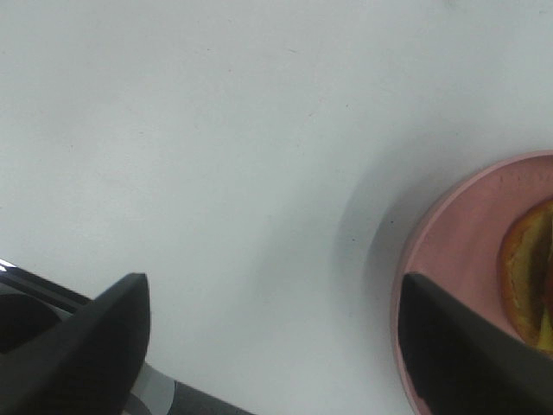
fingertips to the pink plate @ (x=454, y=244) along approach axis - 0.142 m.
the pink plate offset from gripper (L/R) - 0.116 m to the right.
